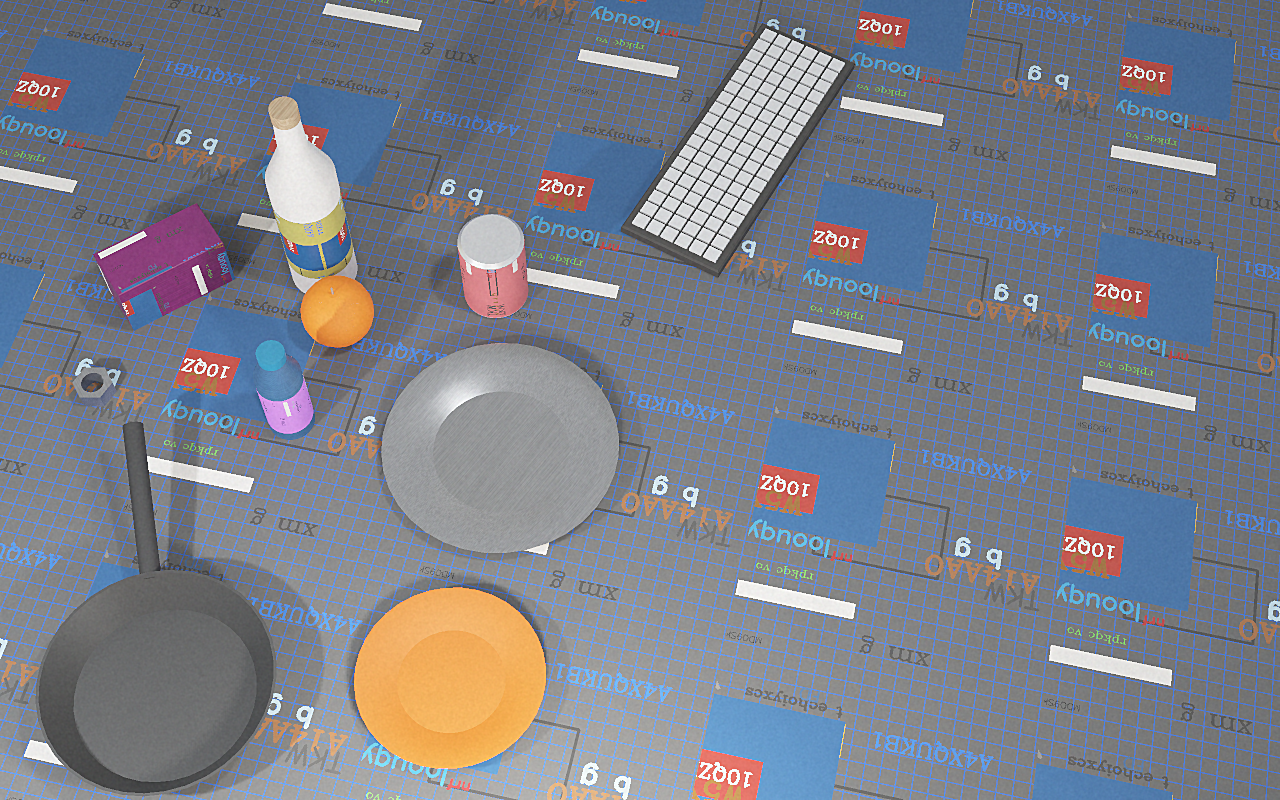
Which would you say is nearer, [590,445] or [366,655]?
[366,655]

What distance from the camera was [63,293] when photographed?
211.8 centimetres

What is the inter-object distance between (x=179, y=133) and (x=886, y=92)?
86.8 cm

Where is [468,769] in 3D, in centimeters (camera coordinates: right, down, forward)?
(-17.3, 37.2, 184.6)

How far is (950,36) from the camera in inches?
91.20

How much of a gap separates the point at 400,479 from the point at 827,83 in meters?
0.734

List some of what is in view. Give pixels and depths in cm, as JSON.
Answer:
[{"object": "box", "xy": [165, 266], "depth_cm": 204.7}, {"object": "can", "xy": [493, 265], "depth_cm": 201.2}]

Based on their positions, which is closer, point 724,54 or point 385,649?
point 385,649

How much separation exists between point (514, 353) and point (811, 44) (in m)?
0.575

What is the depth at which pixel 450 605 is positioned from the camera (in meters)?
1.918

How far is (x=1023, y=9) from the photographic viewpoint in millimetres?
2339

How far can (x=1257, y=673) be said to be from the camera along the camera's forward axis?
1.903 metres

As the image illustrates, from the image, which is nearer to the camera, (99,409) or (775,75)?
(99,409)

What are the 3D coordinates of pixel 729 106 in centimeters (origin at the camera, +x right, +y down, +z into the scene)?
(10.9, -35.9, 224.2)

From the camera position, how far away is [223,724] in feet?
6.112

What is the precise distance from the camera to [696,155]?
220.1 cm

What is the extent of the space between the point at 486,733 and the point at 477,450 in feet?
1.072

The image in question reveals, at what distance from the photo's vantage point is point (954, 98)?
2268 mm
